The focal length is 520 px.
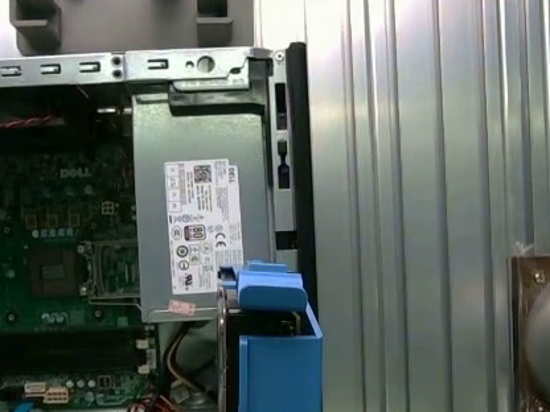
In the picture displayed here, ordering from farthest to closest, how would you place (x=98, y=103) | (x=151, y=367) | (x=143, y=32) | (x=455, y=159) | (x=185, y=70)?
1. (x=455, y=159)
2. (x=143, y=32)
3. (x=151, y=367)
4. (x=98, y=103)
5. (x=185, y=70)

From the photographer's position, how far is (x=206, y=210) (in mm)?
303

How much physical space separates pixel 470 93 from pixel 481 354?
235mm

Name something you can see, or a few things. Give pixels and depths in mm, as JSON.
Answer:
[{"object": "disk", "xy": [276, 375], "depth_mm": 123}]

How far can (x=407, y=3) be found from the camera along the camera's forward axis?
491mm

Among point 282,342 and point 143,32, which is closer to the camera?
point 282,342

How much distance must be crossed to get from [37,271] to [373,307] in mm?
295

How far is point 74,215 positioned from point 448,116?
1.113 ft

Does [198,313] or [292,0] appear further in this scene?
[292,0]

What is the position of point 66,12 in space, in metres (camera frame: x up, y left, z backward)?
(0.168, 0.181, -0.448)

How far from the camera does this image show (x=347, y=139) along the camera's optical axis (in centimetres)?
47.8

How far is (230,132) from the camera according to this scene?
0.31 meters

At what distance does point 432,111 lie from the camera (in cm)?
48.8

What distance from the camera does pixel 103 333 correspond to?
0.42 meters

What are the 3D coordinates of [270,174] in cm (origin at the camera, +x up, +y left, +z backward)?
(1.7, 0.3, -30.4)

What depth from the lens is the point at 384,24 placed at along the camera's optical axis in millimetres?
487

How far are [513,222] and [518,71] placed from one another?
135 mm

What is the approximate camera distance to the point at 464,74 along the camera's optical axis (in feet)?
1.61
